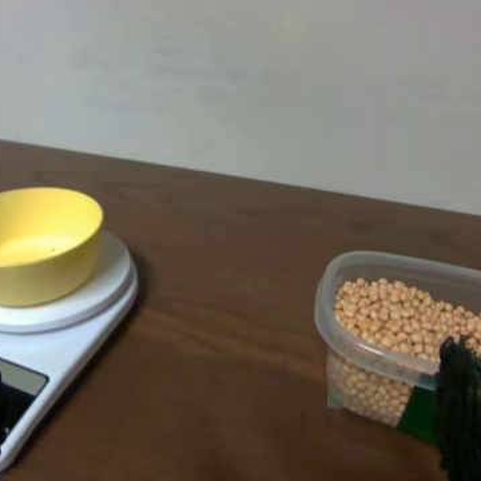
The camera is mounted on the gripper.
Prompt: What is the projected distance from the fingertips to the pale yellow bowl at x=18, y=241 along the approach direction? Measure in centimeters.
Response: 26.2 centimeters more.

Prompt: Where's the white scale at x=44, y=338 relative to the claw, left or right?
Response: That's left.

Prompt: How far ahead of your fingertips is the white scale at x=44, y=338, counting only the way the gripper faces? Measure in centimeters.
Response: The white scale at x=44, y=338: 17.8 centimeters.

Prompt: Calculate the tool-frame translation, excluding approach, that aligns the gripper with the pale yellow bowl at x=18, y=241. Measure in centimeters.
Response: Move 16.7 centimeters left and 8.5 centimeters down.

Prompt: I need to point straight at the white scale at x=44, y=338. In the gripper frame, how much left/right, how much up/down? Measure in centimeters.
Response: It's 12.0 centimeters left and 12.2 centimeters down.

